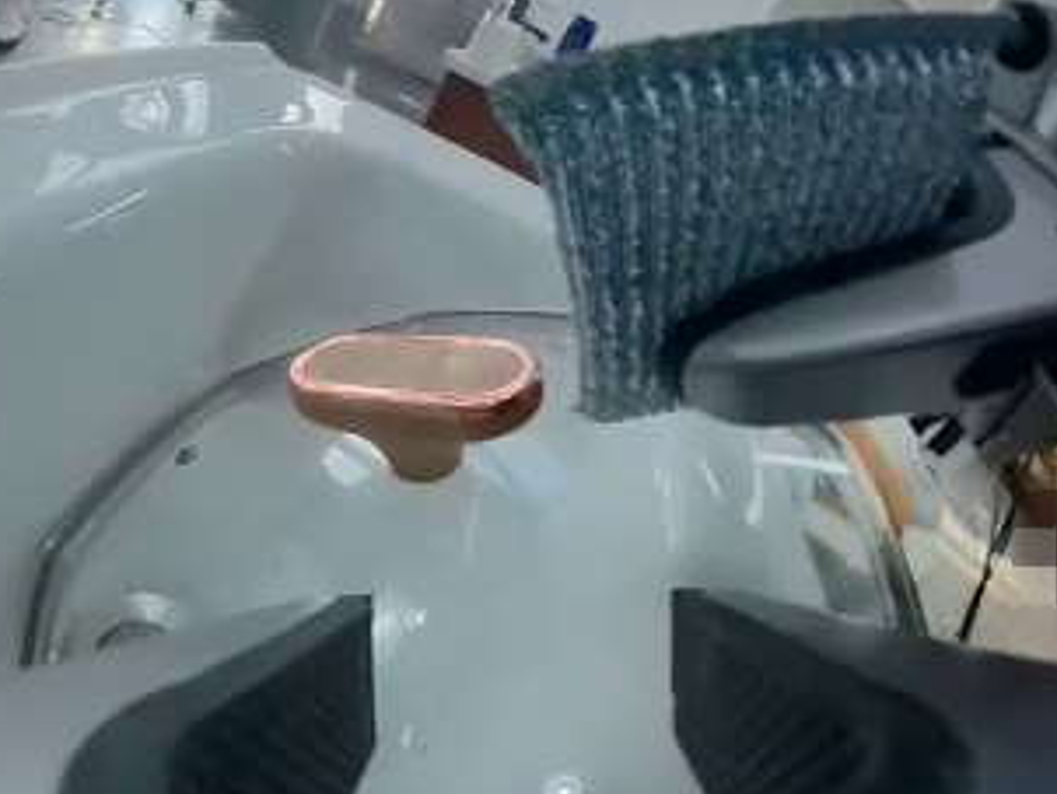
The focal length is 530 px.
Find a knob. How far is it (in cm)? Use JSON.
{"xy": [418, 386], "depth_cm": 13.3}
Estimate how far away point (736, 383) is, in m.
0.110
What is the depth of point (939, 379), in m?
0.103
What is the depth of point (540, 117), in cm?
9.0
